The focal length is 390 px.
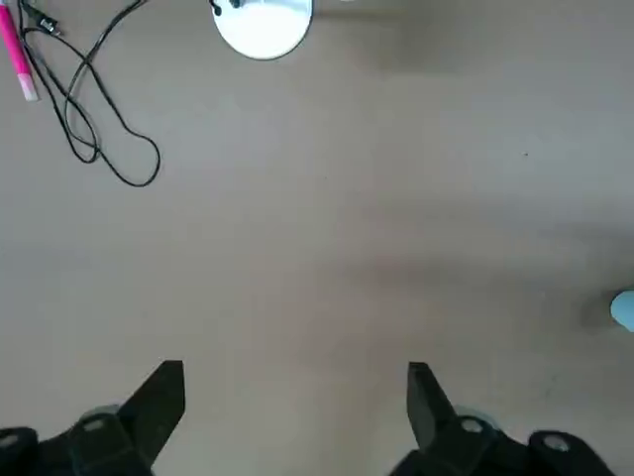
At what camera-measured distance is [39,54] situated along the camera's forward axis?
1.833ft

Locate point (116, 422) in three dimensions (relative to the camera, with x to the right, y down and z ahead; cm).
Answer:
(-5.3, 4.7, 9.9)

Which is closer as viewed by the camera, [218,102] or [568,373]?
[218,102]

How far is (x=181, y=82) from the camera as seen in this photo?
1.844 ft

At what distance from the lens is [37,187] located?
23.46 inches

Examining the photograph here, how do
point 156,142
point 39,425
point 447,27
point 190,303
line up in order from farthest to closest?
point 39,425, point 190,303, point 156,142, point 447,27

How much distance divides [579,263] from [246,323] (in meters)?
0.538

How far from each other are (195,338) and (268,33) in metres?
0.484

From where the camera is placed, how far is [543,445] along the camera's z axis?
0.089 m

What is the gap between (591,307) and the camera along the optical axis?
0.612m

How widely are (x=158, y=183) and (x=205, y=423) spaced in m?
0.417

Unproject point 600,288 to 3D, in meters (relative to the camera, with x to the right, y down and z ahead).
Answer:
(0.449, 0.071, 0.606)

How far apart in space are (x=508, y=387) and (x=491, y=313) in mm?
136

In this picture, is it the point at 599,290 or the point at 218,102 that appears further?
the point at 599,290

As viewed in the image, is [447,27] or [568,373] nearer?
[447,27]

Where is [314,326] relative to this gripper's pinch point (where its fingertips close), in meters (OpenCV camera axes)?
(0.001, 0.085, 0.473)

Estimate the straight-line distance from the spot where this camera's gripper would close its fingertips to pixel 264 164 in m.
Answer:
0.464

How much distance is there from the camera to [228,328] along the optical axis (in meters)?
0.633

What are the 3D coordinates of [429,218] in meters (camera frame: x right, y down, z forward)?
(0.170, -0.038, 0.591)

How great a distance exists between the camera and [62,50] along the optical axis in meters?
0.557

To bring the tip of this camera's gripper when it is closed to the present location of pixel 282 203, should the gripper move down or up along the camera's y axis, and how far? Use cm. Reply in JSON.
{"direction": "up", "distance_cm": 11.2}

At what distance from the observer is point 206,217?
1.964 feet

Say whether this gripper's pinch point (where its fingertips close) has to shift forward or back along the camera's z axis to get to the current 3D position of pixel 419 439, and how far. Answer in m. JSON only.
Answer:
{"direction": "back", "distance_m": 0.035}

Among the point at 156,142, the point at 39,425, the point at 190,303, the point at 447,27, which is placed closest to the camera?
the point at 447,27

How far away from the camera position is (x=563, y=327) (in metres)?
0.620

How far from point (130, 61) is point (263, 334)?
18.15 inches

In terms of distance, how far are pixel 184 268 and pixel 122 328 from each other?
0.154m
